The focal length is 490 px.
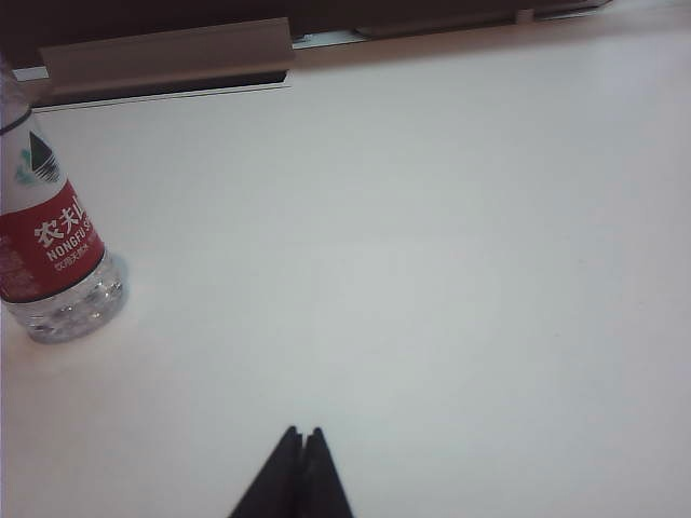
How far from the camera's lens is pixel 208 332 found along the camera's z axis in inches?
11.35

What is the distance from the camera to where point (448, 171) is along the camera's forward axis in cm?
39.9

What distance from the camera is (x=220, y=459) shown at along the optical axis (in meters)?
0.22

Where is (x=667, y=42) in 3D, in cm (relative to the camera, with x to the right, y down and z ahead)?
(36.0, -24.5, 55.9)

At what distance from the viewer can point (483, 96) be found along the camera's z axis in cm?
50.6

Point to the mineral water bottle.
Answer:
[49,254]

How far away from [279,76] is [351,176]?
299mm

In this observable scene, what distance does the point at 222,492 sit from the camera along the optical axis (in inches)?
8.32

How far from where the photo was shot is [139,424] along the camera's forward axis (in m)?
0.24

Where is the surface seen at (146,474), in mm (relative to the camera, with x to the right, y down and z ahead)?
(-93, 98, 223)

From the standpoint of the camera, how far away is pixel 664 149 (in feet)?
1.25

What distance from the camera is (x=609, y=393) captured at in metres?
0.23

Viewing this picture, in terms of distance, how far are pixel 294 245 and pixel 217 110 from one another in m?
0.30

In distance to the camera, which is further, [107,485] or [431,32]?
[431,32]

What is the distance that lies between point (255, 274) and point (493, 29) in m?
0.54

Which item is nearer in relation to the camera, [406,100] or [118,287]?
[118,287]

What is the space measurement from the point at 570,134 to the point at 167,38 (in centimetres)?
54.7

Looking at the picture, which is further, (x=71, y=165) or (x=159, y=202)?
(x=71, y=165)
